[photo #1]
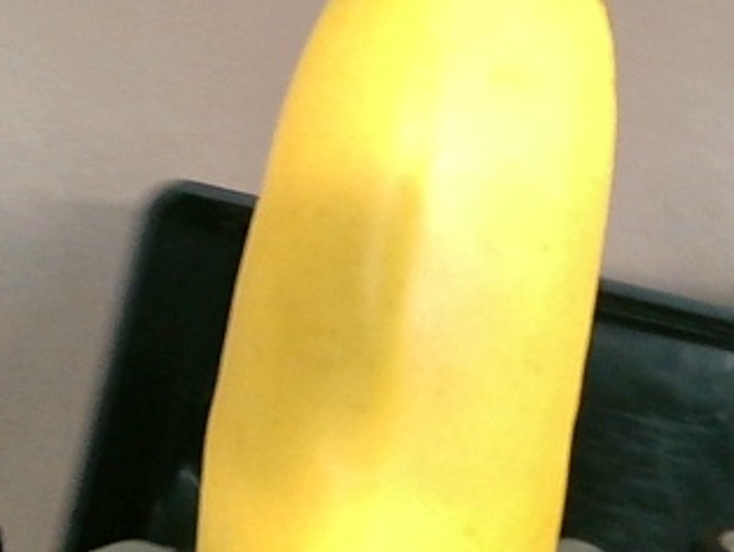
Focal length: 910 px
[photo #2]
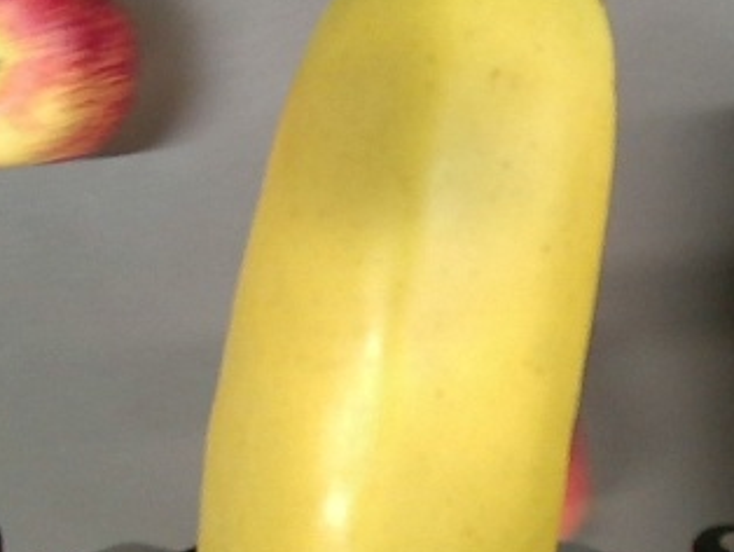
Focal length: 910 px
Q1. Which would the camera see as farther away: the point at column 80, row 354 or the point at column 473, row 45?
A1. the point at column 80, row 354

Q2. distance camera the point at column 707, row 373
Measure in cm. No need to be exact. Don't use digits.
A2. thirty-two centimetres

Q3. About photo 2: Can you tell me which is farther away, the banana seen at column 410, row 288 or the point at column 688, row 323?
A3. the point at column 688, row 323

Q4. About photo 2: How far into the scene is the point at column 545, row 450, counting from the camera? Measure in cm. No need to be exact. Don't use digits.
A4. eleven centimetres

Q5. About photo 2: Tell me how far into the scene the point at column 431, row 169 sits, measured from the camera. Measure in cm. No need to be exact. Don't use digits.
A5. ten centimetres

